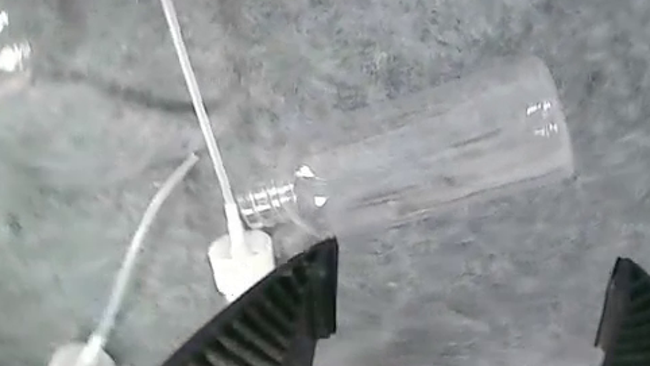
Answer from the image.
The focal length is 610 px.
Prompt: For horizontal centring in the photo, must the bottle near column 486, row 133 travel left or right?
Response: left

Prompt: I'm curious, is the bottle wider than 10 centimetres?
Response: nope

